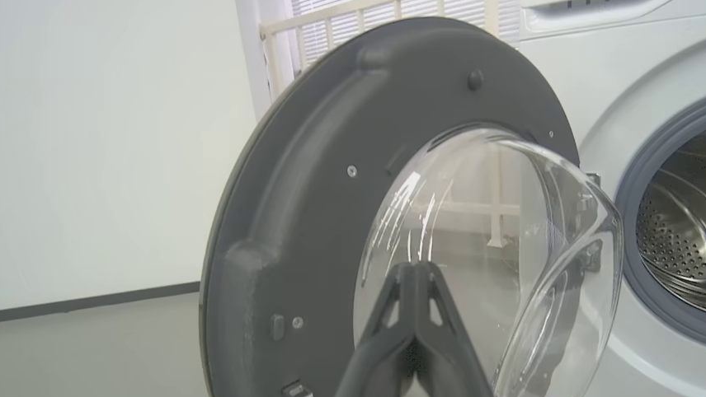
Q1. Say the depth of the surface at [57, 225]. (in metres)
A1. 1.200

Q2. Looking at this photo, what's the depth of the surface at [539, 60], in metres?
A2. 0.485

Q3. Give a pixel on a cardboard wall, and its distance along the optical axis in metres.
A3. Not visible

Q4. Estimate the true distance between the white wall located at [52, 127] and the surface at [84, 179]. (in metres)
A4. 0.158

